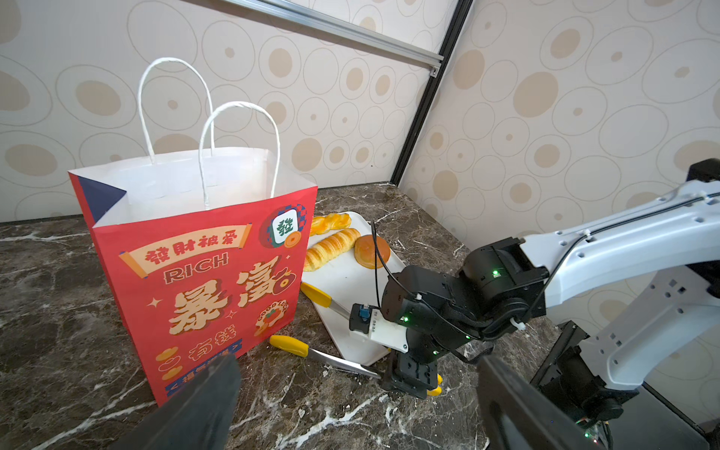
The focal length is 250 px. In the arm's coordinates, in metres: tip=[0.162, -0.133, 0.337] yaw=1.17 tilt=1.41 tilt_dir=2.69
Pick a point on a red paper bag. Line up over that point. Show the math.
Red paper bag: pixel (198, 224)
Where the gripper would land: below the picture
Gap right in the picture ≈ -0.124 m
Gap up in the picture ≈ 0.130 m
Picture right, in the arm's axes = (cos(yaw), sin(yaw)) = (cos(1.17), sin(1.17)) = (0.390, 0.921)
Picture up, in the arm's axes = (-sin(yaw), cos(yaw)) = (-0.921, 0.390)
Move = gap right * picture right + gap up * picture up = -0.124 * (0.390, 0.921) + 0.130 * (-0.921, 0.390) = (-0.168, -0.064) m
New position = tip + move = (0.162, -0.133) + (-0.168, -0.064) = (-0.006, -0.197) m
Distance to move = sqrt((-0.168)^2 + (-0.064)^2) = 0.180 m
Lined up before the move (within 0.02 m)? 0.180 >= 0.02, so no
